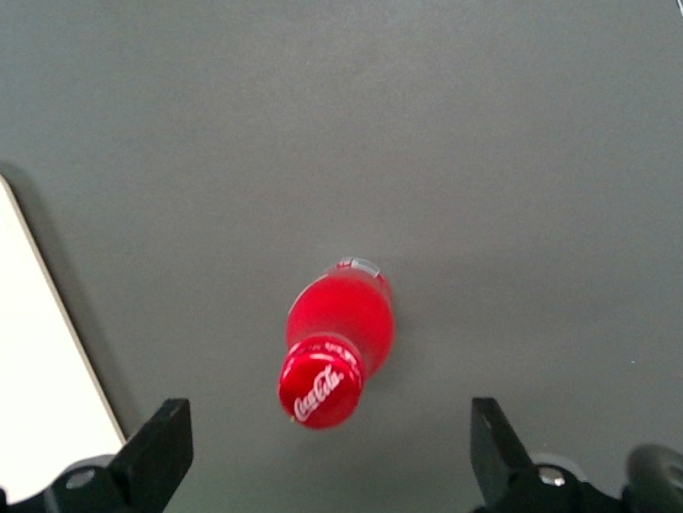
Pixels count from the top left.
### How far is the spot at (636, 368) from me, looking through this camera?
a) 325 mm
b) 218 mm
a) 325 mm

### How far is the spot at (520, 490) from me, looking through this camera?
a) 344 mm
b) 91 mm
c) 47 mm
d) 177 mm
b) 91 mm

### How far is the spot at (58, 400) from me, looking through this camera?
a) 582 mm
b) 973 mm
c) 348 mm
c) 348 mm

